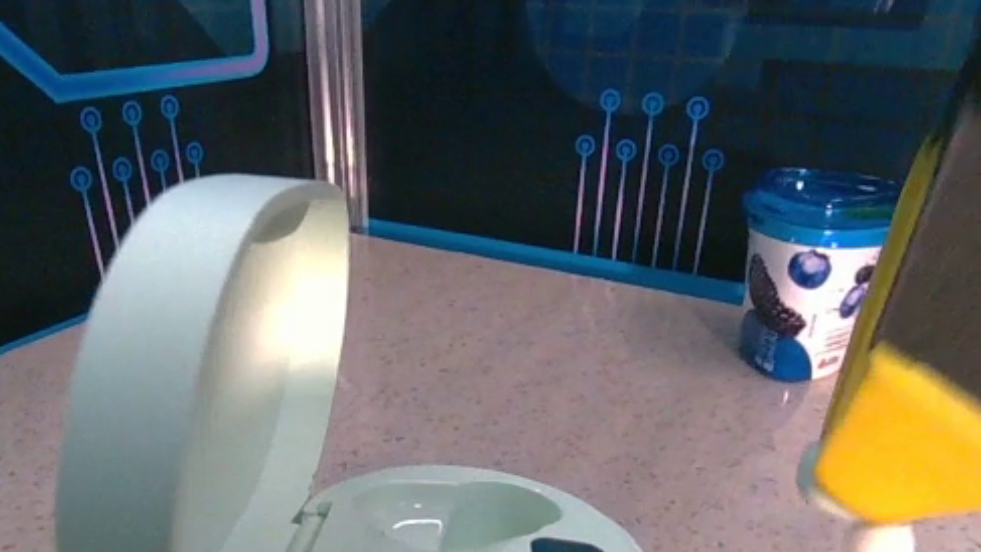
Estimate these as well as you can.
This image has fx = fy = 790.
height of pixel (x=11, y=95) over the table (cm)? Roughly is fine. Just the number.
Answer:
15
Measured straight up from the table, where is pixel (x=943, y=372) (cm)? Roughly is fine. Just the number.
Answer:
16
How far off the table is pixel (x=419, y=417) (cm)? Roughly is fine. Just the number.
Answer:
0
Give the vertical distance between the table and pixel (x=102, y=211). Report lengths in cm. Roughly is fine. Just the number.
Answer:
6
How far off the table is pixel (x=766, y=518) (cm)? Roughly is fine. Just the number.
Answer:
0
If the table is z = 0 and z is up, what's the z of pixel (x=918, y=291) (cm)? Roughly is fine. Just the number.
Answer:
18
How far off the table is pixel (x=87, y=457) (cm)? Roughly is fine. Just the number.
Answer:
19
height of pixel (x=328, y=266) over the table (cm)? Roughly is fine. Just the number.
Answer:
19
